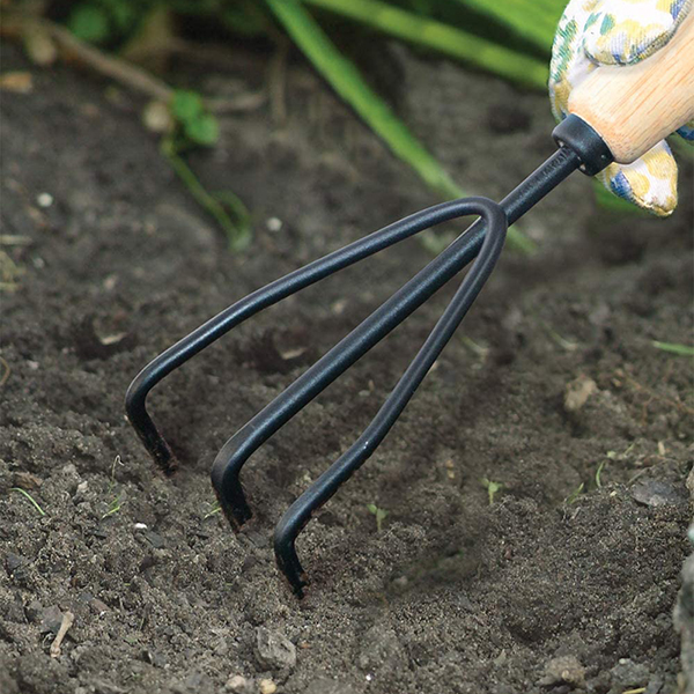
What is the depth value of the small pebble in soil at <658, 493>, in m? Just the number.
0.546
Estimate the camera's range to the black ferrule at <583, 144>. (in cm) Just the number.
50.2
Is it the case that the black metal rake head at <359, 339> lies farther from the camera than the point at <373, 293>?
nope
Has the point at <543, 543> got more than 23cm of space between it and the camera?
yep
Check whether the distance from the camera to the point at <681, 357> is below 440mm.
nope
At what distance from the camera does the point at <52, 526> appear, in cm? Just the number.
53.7
